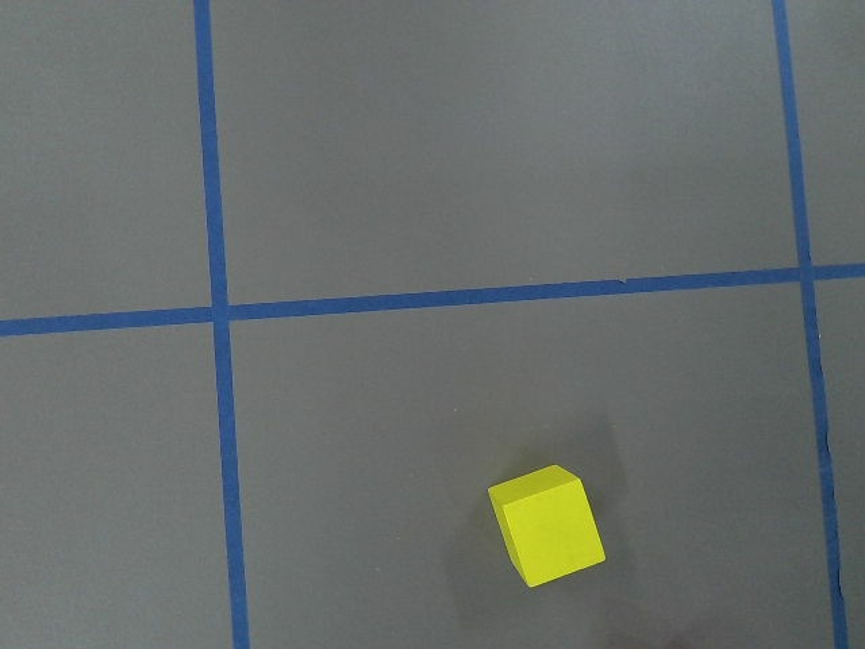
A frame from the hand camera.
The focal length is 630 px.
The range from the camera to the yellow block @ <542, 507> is 36.8 cm.
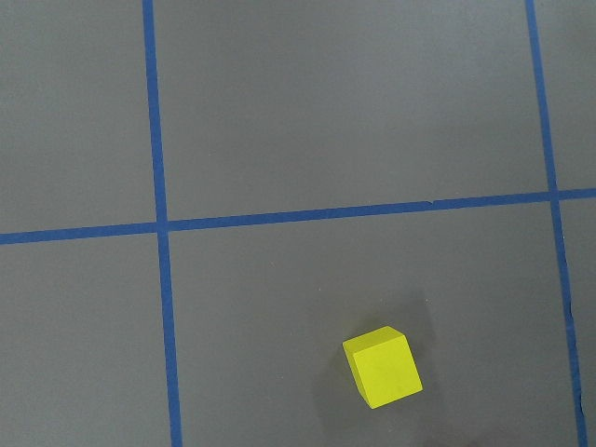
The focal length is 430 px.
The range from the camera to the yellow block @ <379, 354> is 37.7 cm.
